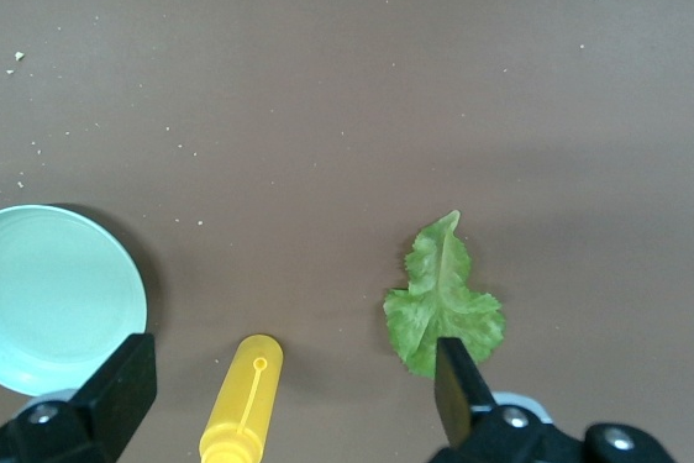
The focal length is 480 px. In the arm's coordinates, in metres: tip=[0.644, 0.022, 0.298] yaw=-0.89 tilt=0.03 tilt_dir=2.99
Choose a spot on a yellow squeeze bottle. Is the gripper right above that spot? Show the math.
Yellow squeeze bottle: at (234, 437)
Going straight down, the gripper lands at: (324, 193)
Error right in the picture ≈ -0.064 m
Error up in the picture ≈ -0.155 m
Picture right, in the arm's axes = (cos(yaw), sin(yaw)) = (cos(-0.89), sin(-0.89)) = (0.629, -0.777)
Picture up, in the arm's axes = (-sin(yaw), cos(yaw)) = (0.777, 0.629)
Move = error right · picture right + error up · picture up = -0.064 · (0.629, -0.777) + (-0.155) · (0.777, 0.629) = (-0.161, -0.048) m
Target = tip + move = (0.644, 0.022) + (-0.161, -0.048) = (0.483, -0.026) m
Length of the move = √((-0.161)² + (-0.048)²) = 0.168 m
Lined up (within 0.02 m)? 0.168 ≥ 0.02, so no
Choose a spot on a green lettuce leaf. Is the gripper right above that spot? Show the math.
Green lettuce leaf: at (436, 306)
Going straight down, the gripper lands at: (324, 193)
Error right in the picture ≈ 0.109 m
Error up in the picture ≈ -0.112 m
Picture right, in the arm's axes = (cos(yaw), sin(yaw)) = (cos(-0.89), sin(-0.89)) = (0.629, -0.777)
Picture up, in the arm's axes = (-sin(yaw), cos(yaw)) = (0.777, 0.629)
Move = error right · picture right + error up · picture up = 0.109 · (0.629, -0.777) + (-0.112) · (0.777, 0.629) = (-0.018, -0.155) m
Target = tip + move = (0.644, 0.022) + (-0.018, -0.155) = (0.626, -0.133) m
Length of the move = √((-0.018)² + (-0.155)²) = 0.156 m
Lined up (within 0.02 m)? 0.156 ≥ 0.02, so no
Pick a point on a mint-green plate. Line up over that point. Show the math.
Mint-green plate: at (45, 291)
Going straight down, the gripper lands at: (324, 193)
Error right in the picture ≈ -0.280 m
Error up in the picture ≈ -0.098 m
Picture right, in the arm's axes = (cos(yaw), sin(yaw)) = (cos(-0.89), sin(-0.89)) = (0.629, -0.777)
Picture up, in the arm's axes = (-sin(yaw), cos(yaw)) = (0.777, 0.629)
Move = error right · picture right + error up · picture up = -0.280 · (0.629, -0.777) + (-0.098) · (0.777, 0.629) = (-0.252, 0.156) m
Target = tip + move = (0.644, 0.022) + (-0.252, 0.156) = (0.392, 0.178) m
Length of the move = √((-0.252)² + 0.156²) = 0.296 m
Lined up to begin with (within 0.02 m)? 0.296 ≥ 0.02, so no
